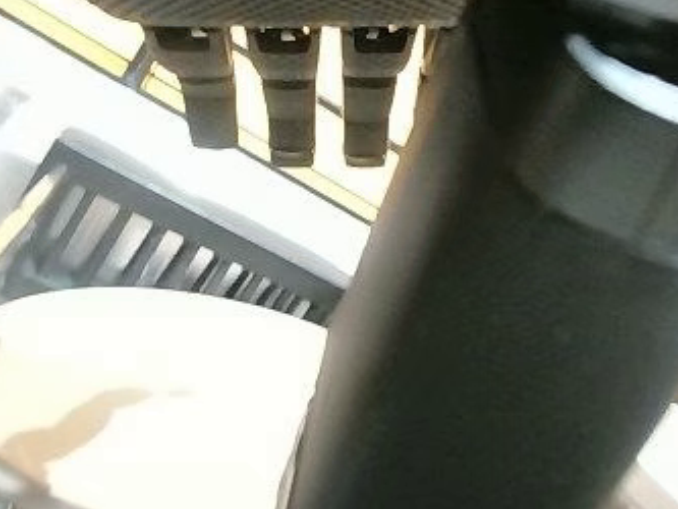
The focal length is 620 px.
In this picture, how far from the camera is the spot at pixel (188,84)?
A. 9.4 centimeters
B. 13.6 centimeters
B. 13.6 centimeters
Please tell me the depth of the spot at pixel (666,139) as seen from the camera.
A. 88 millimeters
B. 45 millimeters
B. 45 millimeters
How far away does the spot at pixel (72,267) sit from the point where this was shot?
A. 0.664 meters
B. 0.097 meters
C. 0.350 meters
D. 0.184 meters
C. 0.350 meters
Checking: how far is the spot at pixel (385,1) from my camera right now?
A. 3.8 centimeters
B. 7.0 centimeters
B. 7.0 centimeters
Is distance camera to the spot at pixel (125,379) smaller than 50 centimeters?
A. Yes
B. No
A. Yes
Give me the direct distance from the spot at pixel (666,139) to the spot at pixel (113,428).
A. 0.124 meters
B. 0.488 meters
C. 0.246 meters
C. 0.246 meters
